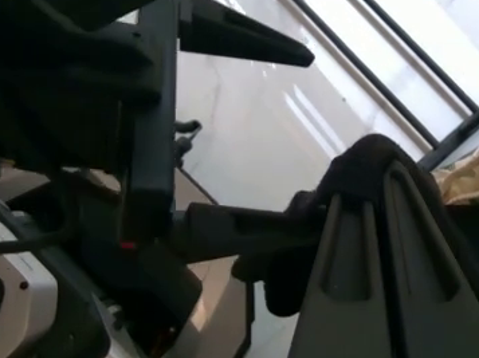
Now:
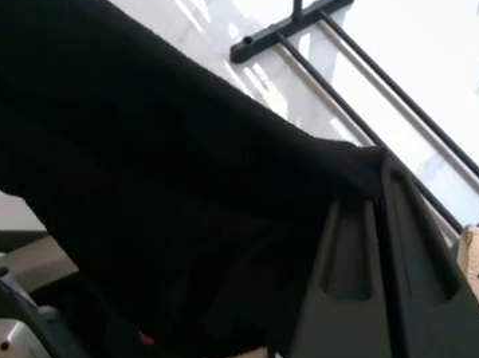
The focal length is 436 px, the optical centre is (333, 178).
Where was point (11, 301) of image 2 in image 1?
out of view
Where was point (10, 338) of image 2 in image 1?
out of view
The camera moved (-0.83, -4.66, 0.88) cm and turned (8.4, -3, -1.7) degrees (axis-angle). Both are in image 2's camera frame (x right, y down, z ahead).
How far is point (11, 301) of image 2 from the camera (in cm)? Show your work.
Match in image 1: out of view, so can't triangulate
Estimated depth ≈ 41.3 cm
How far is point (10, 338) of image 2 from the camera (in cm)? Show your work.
Match in image 1: out of view, so can't triangulate
Estimated depth ≈ 38.7 cm
